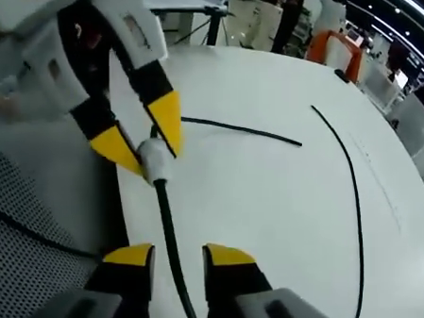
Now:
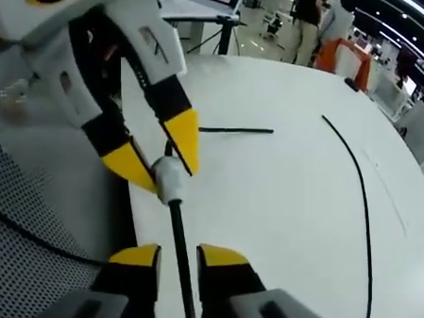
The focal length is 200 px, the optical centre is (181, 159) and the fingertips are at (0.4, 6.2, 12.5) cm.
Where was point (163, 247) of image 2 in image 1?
[156, 245]
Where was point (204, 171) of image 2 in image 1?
[192, 162]
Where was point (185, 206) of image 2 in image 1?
[171, 188]
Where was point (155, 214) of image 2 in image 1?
[144, 206]
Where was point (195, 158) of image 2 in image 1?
[179, 139]
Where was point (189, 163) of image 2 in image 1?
[172, 144]
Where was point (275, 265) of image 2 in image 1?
[270, 257]
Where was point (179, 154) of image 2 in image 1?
[163, 136]
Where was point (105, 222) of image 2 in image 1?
[95, 214]
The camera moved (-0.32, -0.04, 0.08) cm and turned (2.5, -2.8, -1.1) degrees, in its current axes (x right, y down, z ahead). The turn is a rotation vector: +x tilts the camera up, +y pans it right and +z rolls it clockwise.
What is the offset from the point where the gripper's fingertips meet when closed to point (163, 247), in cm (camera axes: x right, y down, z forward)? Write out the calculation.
In image 1: (156, 245)
Lens distortion: small
Without the rotation = (156, 245) rotated by (-2.5, 2.8, 1.1) degrees = (164, 255)
Shift in y = 255 − 247 = 8 px, too small to triangulate
Estimated depth ≈ 20.9 cm
Right of the camera ≈ -1.9 cm
Down from the camera ≈ 10.0 cm
From the fingertips = (right, down, depth) − fingertips = (-1.9, 10.0, 20.9) − (0.4, 6.2, 12.5) = (-2.3, 3.8, 8.4) cm
Between the fingers? no
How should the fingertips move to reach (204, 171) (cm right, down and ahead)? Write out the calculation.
In image 1: (192, 162)
Lens distortion: small
Without the rotation = (192, 162) rotated by (-2.5, 2.8, 1.1) degrees = (202, 171)
Shift in x = 202 − 204 = -2 px, too small to triangulate
Estimated depth ≈ 28.1 cm
Right of the camera = (x − centre x) × depth / focal length = (204 − 181) × 28.1 / 200 = 3.2 cm
Down from the camera = (y − centre y) × depth / focal length = (171 − 159) × 28.1 / 200 = 1.7 cm
From the fingertips = (right, down, depth) − fingertips = (3.2, 1.7, 28.1) − (0.4, 6.2, 12.5) = (2.8, -4.5, 15.6) cm
Between the fingers? no
